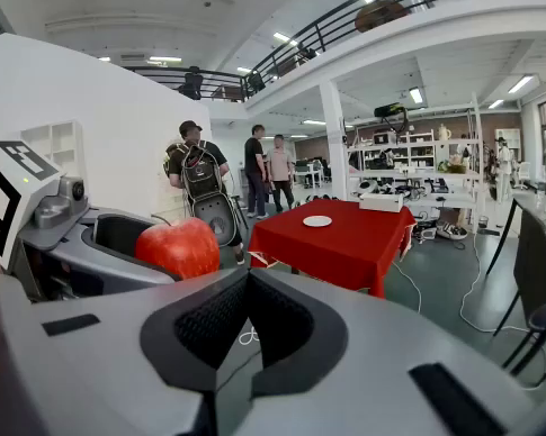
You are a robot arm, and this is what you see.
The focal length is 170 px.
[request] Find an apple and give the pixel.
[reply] column 179, row 247
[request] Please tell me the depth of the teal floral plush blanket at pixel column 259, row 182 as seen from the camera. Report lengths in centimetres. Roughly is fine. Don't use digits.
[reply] not in view
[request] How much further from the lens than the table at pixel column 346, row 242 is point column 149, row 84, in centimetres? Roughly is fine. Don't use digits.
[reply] sixty-eight centimetres
